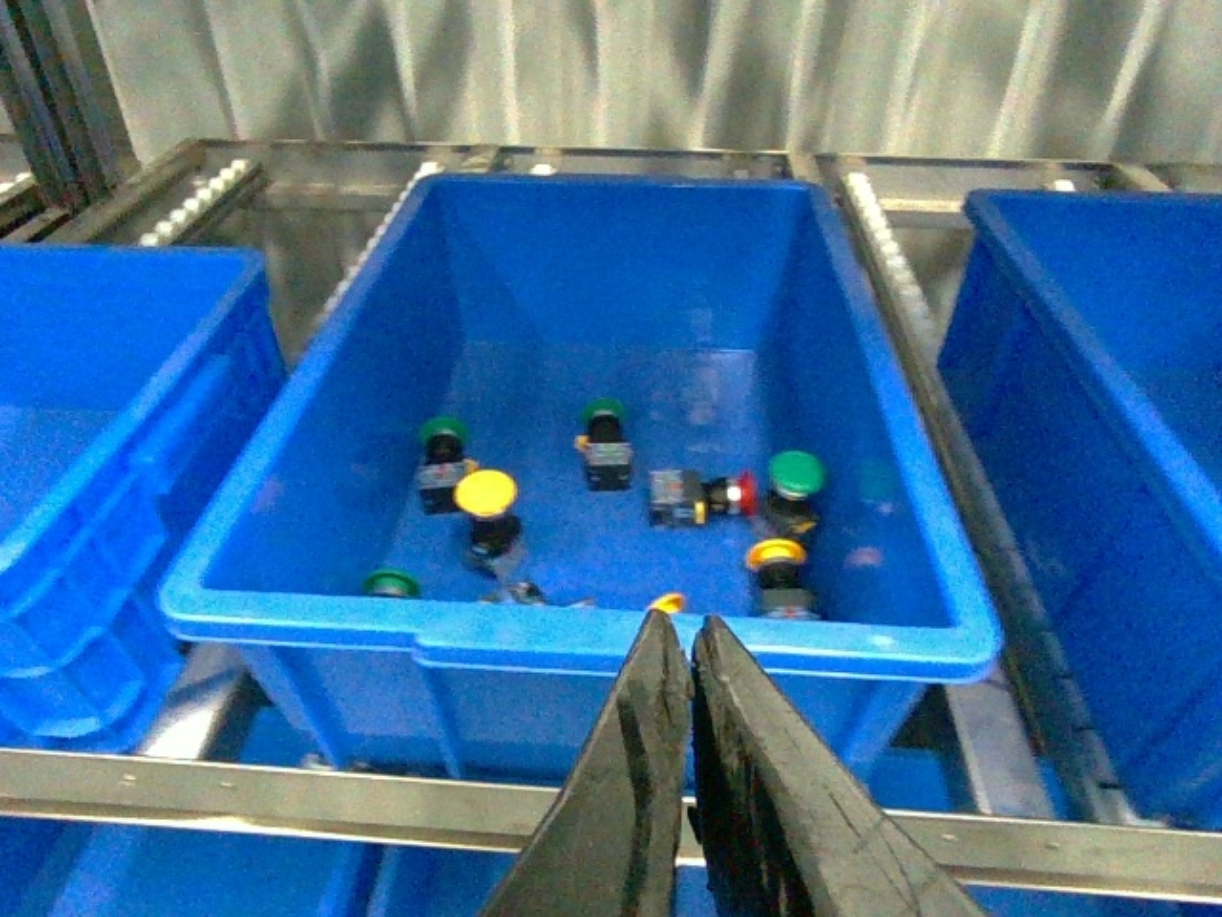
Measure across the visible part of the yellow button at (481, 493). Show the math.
Actual size ≈ 4.3 cm
Edges: (455, 493), (516, 493)
Size in pixels = 516 − 455 = 61 px
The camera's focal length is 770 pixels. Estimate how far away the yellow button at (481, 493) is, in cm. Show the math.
Depth = focal length × actual size ÷ size in pixels = 770 × 4.3 ÷ 61 = 54.3 cm
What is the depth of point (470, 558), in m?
0.546
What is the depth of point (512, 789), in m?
0.369
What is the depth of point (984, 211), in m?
0.623
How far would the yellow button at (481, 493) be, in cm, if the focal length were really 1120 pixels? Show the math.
Depth = focal length × actual size ÷ size in pixels = 1120 × 4.3 ÷ 61 = 79.0 cm
